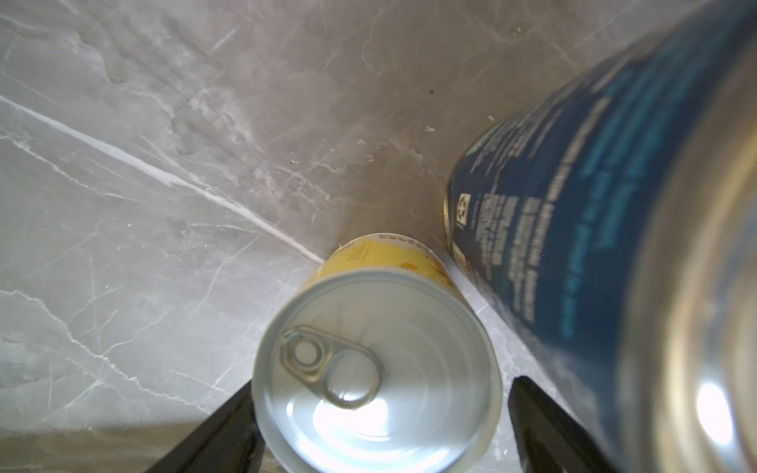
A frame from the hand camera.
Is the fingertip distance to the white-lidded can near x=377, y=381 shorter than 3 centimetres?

Yes

